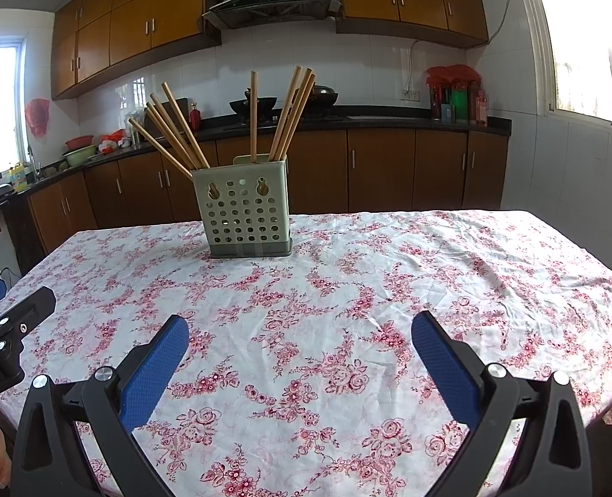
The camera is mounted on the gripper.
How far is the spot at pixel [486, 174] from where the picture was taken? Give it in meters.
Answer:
approx. 1.45 meters
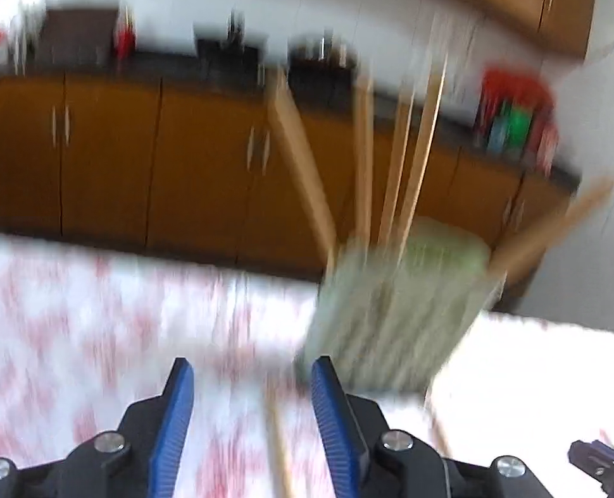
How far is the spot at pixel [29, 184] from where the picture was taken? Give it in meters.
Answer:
approx. 1.23 meters
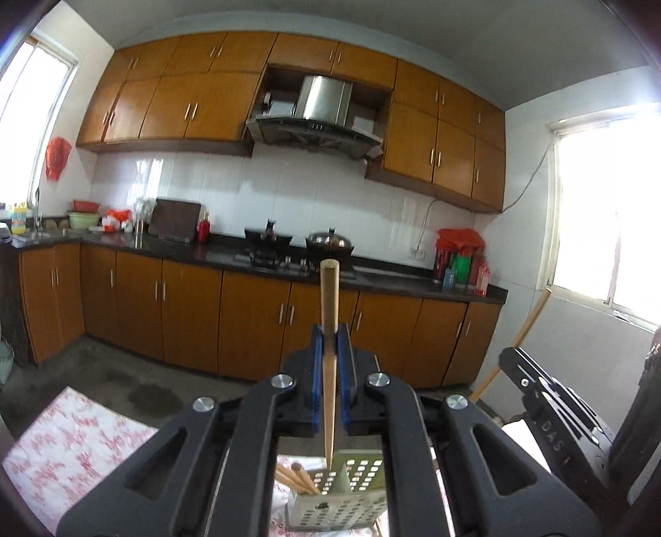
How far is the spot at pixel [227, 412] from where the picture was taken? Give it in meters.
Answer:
approx. 0.07 meters
